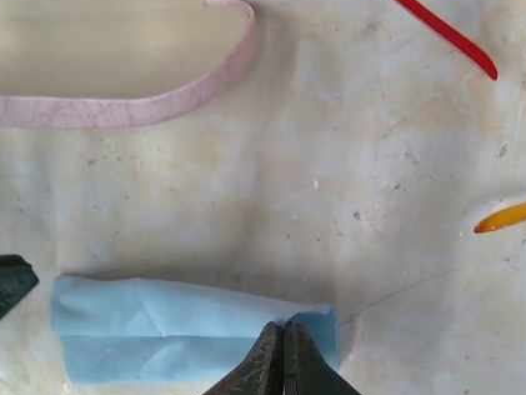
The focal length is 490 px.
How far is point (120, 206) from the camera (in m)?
0.21
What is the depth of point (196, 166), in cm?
19.0
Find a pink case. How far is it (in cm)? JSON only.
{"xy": [56, 43], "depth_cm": 20.2}
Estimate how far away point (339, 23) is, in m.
0.16
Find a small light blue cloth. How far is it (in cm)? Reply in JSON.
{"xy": [126, 330], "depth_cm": 20.8}
